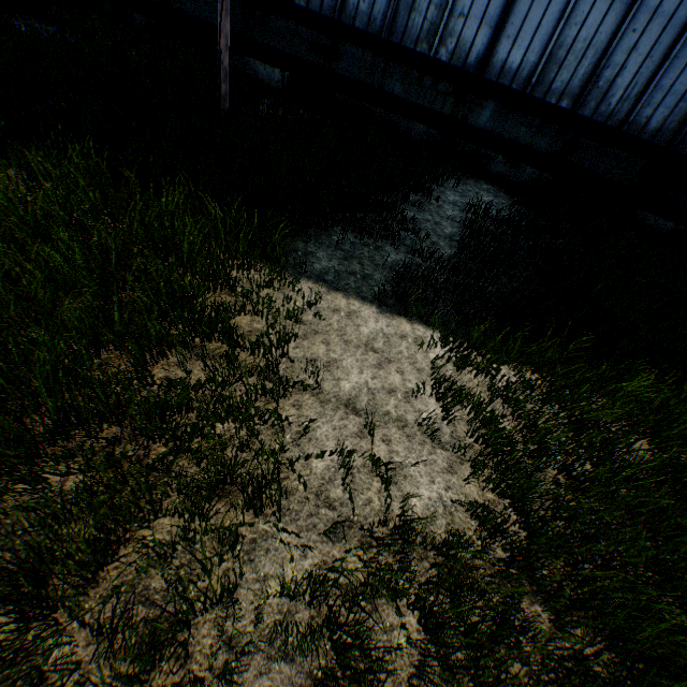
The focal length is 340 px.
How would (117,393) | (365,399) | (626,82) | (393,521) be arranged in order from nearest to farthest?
(117,393) < (393,521) < (365,399) < (626,82)

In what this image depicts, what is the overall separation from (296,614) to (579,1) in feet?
45.4

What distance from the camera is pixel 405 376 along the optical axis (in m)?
4.26

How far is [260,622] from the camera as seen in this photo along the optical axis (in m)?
2.27

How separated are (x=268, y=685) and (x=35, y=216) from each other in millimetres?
5071

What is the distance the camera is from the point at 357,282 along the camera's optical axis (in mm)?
5324

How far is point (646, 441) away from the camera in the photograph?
4492mm

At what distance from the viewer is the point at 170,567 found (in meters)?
2.20

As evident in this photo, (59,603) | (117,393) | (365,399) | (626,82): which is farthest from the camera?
(626,82)

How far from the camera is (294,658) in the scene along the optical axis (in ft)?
7.48

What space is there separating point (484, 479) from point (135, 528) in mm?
3114

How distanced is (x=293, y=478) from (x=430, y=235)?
5768mm

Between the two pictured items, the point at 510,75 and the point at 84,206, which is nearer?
the point at 84,206

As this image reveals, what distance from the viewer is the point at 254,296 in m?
4.52

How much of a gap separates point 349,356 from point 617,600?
3.22m

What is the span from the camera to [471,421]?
388 cm

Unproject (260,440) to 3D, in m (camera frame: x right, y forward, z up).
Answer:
(-0.75, 3.09, -0.87)

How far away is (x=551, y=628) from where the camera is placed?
280cm

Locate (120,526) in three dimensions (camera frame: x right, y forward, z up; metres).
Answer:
(-1.54, 2.37, -1.26)

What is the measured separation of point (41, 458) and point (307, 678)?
2402 mm

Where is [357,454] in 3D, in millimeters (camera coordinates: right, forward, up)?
(143, 3387, -1095)

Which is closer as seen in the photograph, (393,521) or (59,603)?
(59,603)
